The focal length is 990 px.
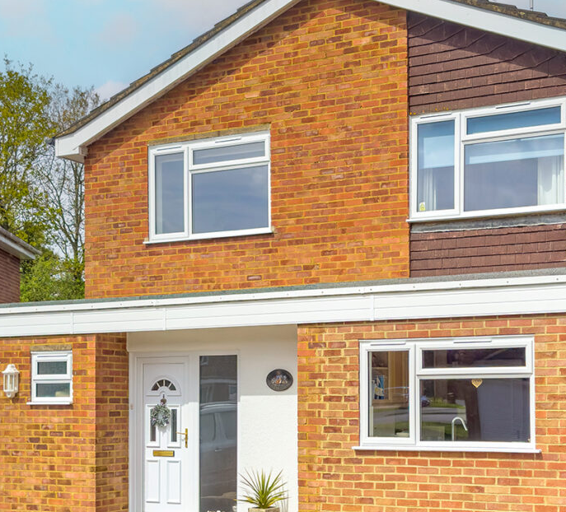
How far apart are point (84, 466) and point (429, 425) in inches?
182

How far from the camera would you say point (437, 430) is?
9984mm

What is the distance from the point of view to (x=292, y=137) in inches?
485

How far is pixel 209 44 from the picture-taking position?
12922mm

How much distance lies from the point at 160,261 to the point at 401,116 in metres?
3.77

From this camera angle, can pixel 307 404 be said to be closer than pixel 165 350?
Yes

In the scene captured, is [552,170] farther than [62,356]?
No

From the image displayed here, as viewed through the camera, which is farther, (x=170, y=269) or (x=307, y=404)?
(x=170, y=269)

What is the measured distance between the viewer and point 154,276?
13175 mm

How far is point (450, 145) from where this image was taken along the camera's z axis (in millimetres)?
11411

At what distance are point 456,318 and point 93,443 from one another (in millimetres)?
4969

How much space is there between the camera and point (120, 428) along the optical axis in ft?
41.5

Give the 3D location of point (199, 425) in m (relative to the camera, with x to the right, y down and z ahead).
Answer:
(-1.04, 2.12, 12.37)

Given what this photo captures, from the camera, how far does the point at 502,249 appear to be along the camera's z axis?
1091 cm

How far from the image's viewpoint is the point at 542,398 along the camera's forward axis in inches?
371

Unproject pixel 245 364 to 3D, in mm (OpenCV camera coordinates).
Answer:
(-457, 1336, 12215)

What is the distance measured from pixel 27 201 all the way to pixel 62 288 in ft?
9.83

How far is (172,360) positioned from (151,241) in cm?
164

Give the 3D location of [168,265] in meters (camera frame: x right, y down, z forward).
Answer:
(-1.49, 0.13, 13.10)

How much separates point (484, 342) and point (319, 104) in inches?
155

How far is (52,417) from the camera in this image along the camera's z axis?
41.5 feet
